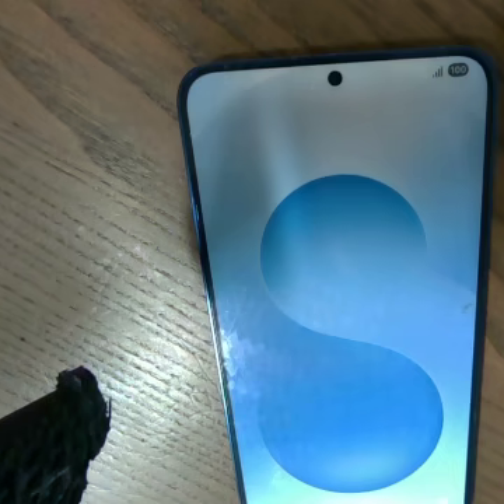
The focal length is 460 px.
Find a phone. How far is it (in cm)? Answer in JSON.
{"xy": [339, 140], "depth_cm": 11.1}
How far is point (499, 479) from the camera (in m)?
0.157
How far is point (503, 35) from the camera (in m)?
0.113
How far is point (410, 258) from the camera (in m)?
0.120
